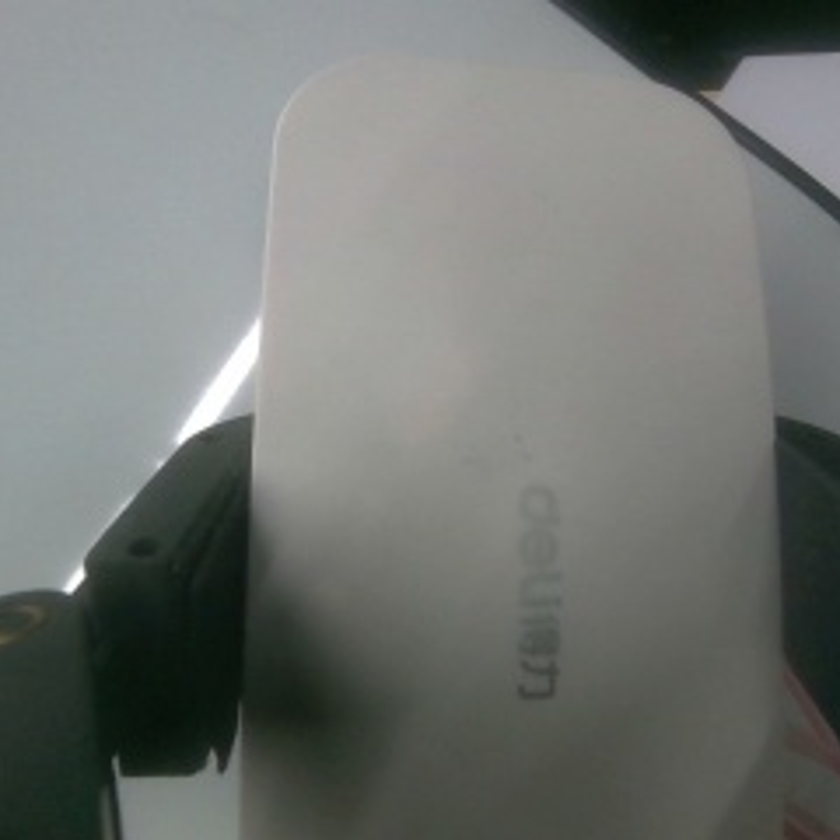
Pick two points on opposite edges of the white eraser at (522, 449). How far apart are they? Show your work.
Real span ≈ 6.0 cm
Edge pixels: (257, 449), (771, 449)
Span in the image = 771 − 257 = 514 px
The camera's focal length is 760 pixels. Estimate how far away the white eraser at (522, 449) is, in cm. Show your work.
Depth = focal length × real span / span in the image = 760 × 6.0 / 514 = 8.9 cm
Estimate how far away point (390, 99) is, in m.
0.09
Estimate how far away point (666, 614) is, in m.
0.09
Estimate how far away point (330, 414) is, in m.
0.08
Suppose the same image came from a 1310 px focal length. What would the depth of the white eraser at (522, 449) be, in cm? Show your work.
Depth = focal length × real span / span in the image = 1310 × 6.0 / 514 = 15.3 cm
